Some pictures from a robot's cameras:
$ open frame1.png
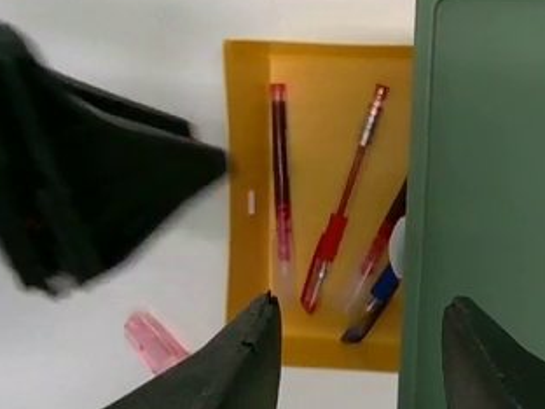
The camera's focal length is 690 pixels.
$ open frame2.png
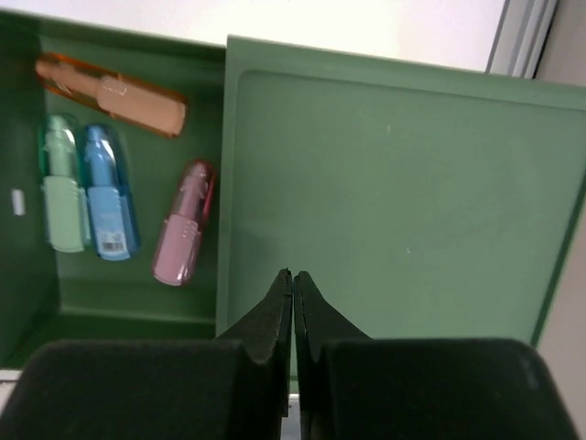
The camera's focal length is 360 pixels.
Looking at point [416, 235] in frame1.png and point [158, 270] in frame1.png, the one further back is point [158, 270] in frame1.png.
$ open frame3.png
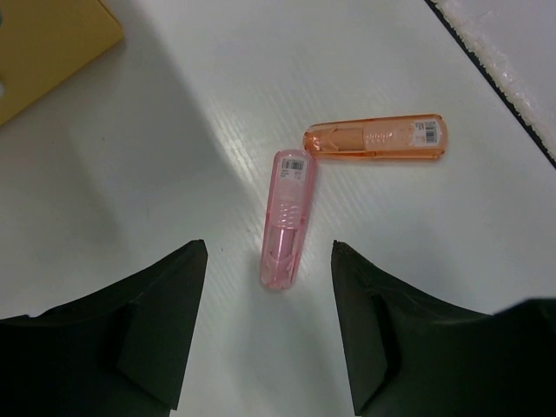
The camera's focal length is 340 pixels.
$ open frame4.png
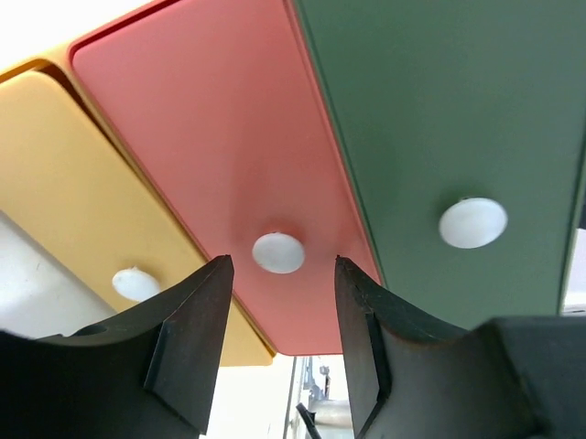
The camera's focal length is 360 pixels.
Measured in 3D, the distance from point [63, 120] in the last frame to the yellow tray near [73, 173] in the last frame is 2 cm.
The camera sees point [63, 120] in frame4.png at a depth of 12 cm.
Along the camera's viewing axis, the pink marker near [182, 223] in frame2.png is 23 cm out.
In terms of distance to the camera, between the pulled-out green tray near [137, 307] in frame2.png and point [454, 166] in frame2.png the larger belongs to the pulled-out green tray near [137, 307] in frame2.png.
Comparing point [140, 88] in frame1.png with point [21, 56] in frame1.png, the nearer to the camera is point [21, 56] in frame1.png.
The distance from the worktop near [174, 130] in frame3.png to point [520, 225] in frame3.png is 23 cm.
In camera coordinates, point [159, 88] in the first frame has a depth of 46 cm.
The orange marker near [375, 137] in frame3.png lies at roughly 21 cm from the camera.
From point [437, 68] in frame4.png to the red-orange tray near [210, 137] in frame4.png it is 7 cm.
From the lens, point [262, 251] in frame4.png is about 15 cm away.
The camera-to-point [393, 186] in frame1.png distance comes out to 42 cm.
